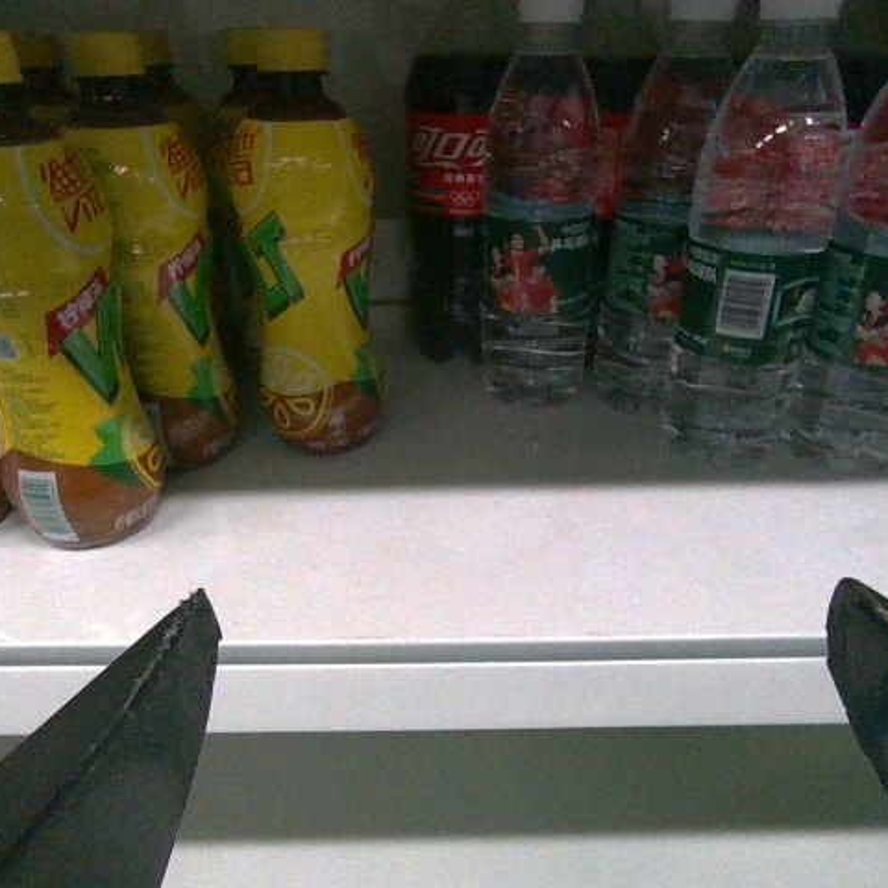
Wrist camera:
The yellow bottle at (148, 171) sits 0.293 m from the gripper's fingertips.
